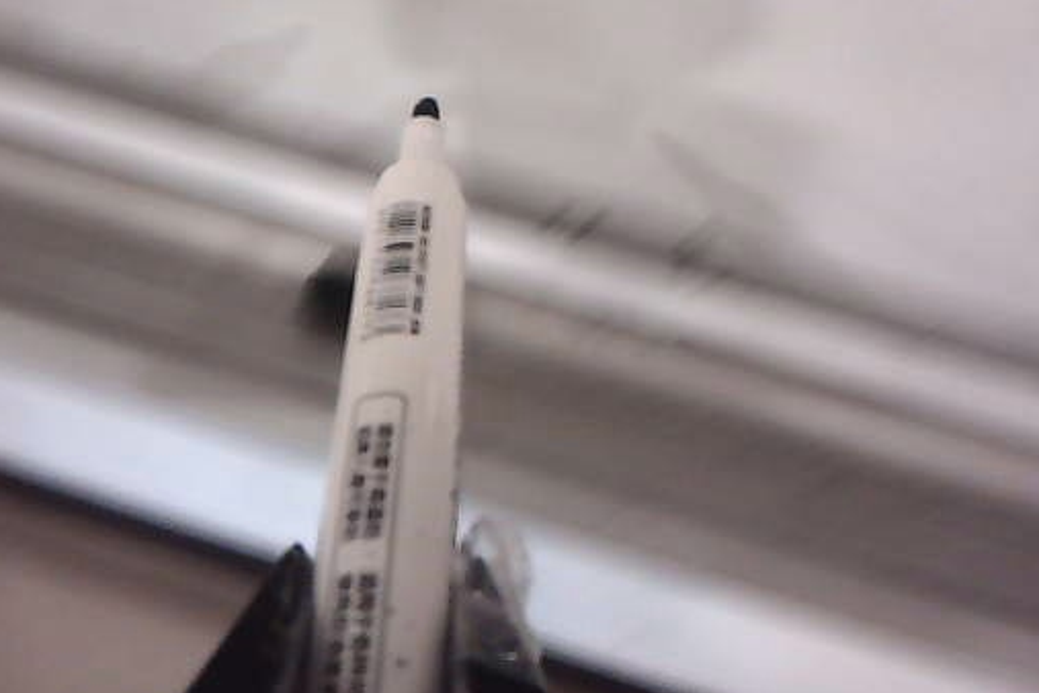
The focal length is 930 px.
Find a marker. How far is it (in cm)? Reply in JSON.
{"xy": [392, 491], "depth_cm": 9.8}
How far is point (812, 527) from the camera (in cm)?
23.5
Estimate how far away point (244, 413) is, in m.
0.236
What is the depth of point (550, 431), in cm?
24.2
